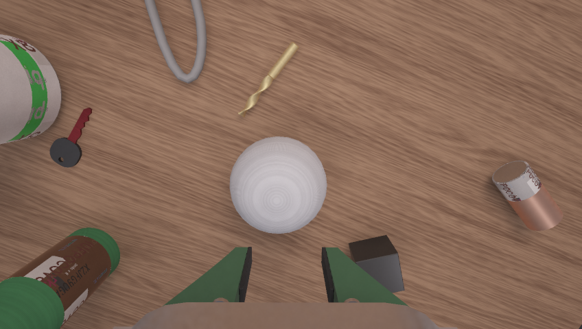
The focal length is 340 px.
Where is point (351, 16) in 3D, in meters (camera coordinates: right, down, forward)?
(0.043, -0.106, 0.242)

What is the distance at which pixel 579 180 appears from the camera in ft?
0.888

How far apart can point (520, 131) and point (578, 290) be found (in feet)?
0.513

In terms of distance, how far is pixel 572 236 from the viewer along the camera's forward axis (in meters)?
0.282

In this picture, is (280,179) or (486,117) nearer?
(280,179)

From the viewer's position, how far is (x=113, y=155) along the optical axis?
26.5cm

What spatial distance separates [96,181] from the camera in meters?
0.269

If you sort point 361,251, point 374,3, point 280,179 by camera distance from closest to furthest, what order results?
point 280,179
point 374,3
point 361,251

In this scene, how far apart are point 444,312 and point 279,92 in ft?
0.780

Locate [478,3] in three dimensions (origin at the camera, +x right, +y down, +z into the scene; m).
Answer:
(0.132, -0.114, 0.240)

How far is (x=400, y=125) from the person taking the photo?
10.23 inches

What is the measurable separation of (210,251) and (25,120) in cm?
15.9

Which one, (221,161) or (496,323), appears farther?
(496,323)

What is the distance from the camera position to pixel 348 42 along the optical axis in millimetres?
246

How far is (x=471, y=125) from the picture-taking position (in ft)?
0.854

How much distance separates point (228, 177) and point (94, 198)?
0.359ft

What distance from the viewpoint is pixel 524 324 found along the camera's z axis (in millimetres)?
302

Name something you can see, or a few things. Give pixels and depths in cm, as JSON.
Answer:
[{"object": "bottle", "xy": [57, 281], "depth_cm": 21.6}, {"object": "ball", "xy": [278, 185], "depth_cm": 20.2}, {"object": "cube", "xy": [379, 261], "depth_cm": 25.1}, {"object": "key", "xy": [70, 143], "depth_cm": 25.9}, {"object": "battery", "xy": [527, 195], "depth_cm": 24.7}]
